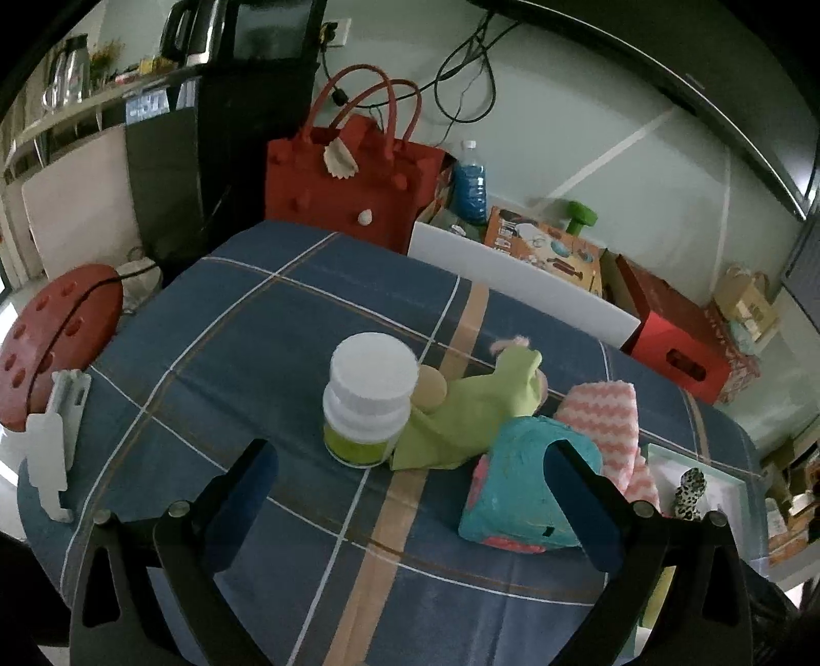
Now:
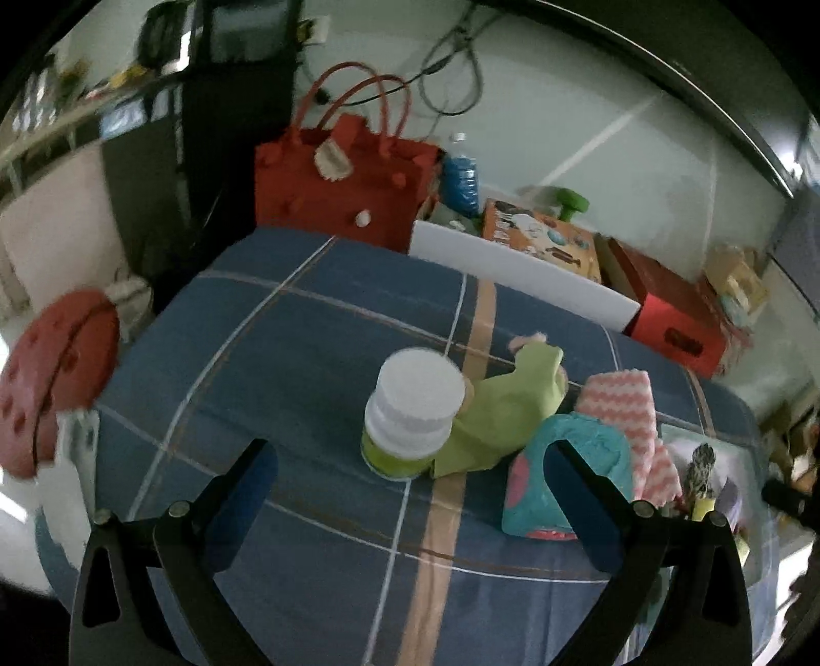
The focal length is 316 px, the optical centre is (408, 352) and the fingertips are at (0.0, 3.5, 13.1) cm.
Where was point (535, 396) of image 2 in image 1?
[506, 398]
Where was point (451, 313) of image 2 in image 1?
[437, 312]
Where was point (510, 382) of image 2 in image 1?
[485, 384]
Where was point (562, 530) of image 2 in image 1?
[518, 540]
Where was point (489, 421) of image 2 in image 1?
[458, 420]
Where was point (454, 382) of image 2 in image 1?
[407, 365]
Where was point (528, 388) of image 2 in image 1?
[502, 390]
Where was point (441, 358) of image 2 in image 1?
[402, 345]
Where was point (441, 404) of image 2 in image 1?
[392, 385]
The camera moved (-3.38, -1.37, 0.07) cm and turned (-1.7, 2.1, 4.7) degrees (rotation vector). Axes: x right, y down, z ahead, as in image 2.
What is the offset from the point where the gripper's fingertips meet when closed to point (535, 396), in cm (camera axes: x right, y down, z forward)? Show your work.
In image 1: (506, 398)
Lens distortion: too large to triangulate
Depth by eye ≈ 25.6 cm
Right of the camera ≈ 10.9 cm
Down from the camera ≈ 3.8 cm
Offset = (right, down, depth) − fingertips = (10.9, 3.8, 25.6) − (0.0, 3.5, 13.1) = (10.9, 0.3, 12.5) cm
Is that point where the fingertips would close? no
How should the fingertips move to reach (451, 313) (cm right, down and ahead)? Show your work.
In image 1: (437, 312)
Lens distortion: small
With the camera's turn undone = (437, 312) rotated by (1.7, -2.1, -4.7) degrees = (422, 301)
Shift in x = 422 − 451 = -29 px
Pixels from centre = 422 − 408 = 14 px
Depth = (focal length × move right − pixels from centre × move ahead) ÷ shift = (316 × (-3.38) − 14 × 0.07) ÷ (-29) = (-1068.08 − 0.98) ÷ (-29) = -1069.06 ÷ (-29) = 36.9 cm
Right of the camera = (x − centre x) × depth ÷ focal length = (451 − 408) × 36.9 ÷ 316 = 5.0 cm
Down from the camera = (y − centre y) × depth ÷ focal length = (313 − 352) × 36.9 ÷ 316 = -4.6 cm
Offset = (right, down, depth) − fingertips = (5.0, -4.6, 36.9) − (0.0, 3.5, 13.1) = (5.0, -8.1, 23.8) cm
Is that point where the fingertips would close? no
